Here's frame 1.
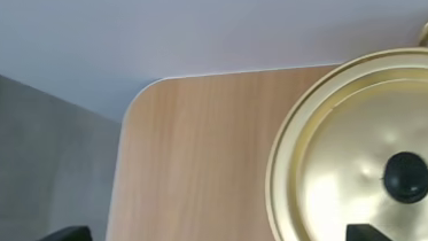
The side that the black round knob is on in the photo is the right.
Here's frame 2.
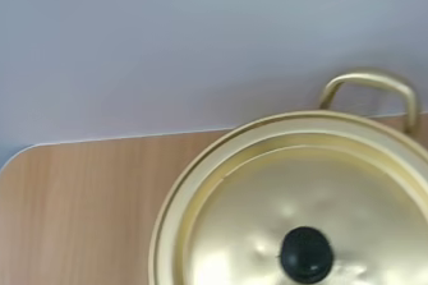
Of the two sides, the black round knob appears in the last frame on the right.
